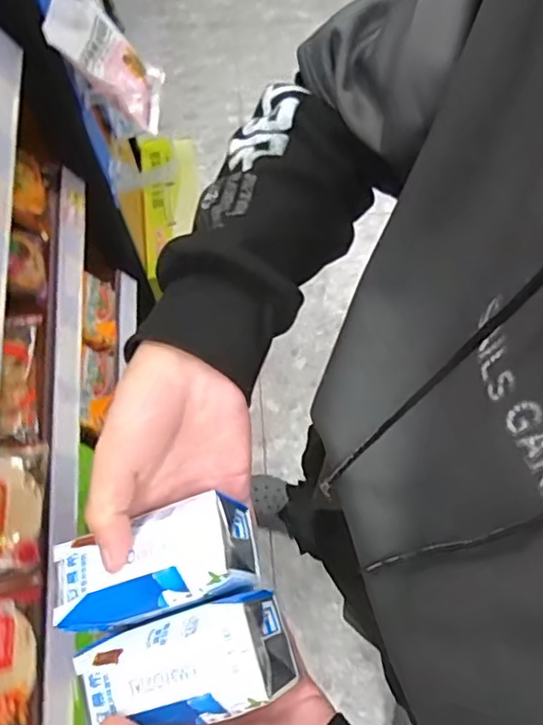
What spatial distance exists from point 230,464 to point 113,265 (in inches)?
35.51

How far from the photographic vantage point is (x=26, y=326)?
0.785m

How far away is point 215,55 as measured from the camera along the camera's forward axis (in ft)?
7.079

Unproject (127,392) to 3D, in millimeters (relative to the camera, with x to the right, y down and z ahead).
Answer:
(-69, 17, 300)

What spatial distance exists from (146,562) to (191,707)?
70 mm

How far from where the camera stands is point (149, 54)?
211.6cm

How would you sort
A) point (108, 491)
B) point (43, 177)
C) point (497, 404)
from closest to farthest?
1. point (497, 404)
2. point (108, 491)
3. point (43, 177)

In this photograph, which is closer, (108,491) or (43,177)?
(108,491)

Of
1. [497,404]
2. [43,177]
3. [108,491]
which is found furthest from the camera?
[43,177]

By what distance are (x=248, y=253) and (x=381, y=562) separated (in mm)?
203

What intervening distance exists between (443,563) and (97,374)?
80.6 centimetres

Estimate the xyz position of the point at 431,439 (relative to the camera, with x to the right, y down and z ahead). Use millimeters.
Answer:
(88, 43, 315)

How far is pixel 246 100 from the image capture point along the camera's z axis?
6.944 feet

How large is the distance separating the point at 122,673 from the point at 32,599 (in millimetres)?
438

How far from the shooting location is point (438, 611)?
325mm

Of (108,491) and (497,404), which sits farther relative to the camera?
(108,491)

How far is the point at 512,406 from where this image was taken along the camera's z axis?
0.785 feet

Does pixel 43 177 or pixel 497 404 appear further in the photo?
pixel 43 177

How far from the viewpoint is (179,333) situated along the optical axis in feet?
1.124

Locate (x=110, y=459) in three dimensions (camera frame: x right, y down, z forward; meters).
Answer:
(-0.075, 0.048, 0.290)

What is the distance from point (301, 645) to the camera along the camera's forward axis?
4.392 ft

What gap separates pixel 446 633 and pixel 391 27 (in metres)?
0.340

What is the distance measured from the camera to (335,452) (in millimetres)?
360
